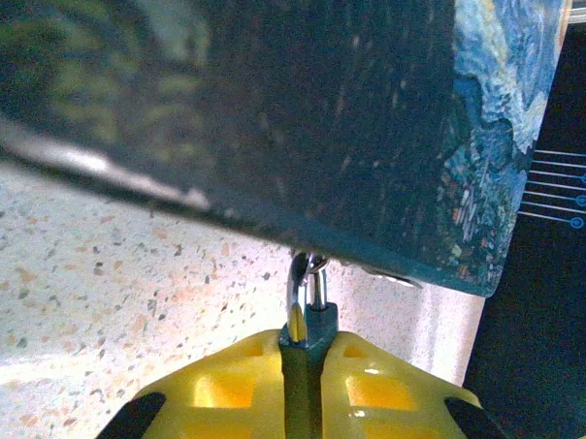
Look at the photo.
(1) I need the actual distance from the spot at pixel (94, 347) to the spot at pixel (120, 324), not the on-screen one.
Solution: about 0.9 cm
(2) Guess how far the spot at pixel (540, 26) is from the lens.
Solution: about 9.9 cm
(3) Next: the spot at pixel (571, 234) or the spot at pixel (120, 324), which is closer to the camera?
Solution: the spot at pixel (120, 324)
